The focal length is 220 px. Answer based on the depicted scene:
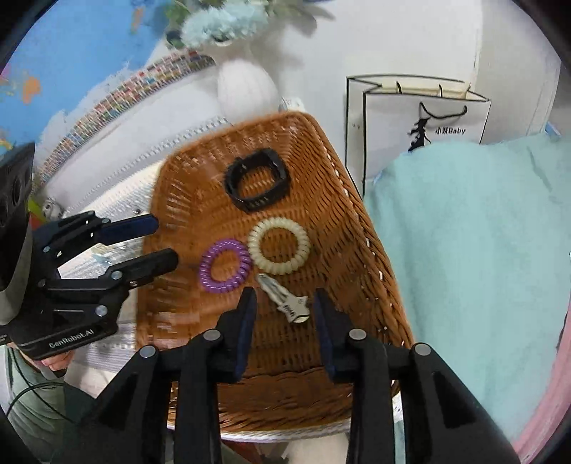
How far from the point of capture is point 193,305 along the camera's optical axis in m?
0.192

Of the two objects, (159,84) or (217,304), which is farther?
(159,84)

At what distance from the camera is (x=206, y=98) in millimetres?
347

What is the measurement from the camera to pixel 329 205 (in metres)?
0.179

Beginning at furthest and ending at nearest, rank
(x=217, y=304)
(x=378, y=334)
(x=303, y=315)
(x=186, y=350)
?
(x=217, y=304)
(x=303, y=315)
(x=378, y=334)
(x=186, y=350)

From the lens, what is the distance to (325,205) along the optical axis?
186 mm

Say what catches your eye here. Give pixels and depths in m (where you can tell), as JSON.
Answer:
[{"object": "brown wicker basket", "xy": [342, 199], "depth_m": 0.158}, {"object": "black watch band", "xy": [255, 185]}, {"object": "cream coil bracelet", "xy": [278, 245]}, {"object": "teal bed", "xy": [470, 250], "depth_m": 0.158}, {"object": "purple coil bracelet", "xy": [225, 266]}, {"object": "white paper bag", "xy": [417, 117], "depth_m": 0.313}]

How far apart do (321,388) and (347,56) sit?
0.488 metres

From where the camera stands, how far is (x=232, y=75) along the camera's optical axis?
239 mm

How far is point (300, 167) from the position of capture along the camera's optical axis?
23.7 centimetres

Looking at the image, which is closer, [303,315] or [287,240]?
[303,315]

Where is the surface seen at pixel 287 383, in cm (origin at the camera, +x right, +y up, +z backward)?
(0.2, -10.7, -13.5)

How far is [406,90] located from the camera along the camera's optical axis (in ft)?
1.060

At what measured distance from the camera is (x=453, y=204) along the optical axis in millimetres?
168

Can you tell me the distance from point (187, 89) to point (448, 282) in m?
0.493

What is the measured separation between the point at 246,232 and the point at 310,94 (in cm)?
33.8

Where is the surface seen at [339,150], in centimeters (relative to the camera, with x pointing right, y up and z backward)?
(13.4, 21.5, -50.0)

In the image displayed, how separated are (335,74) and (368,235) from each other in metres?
0.376
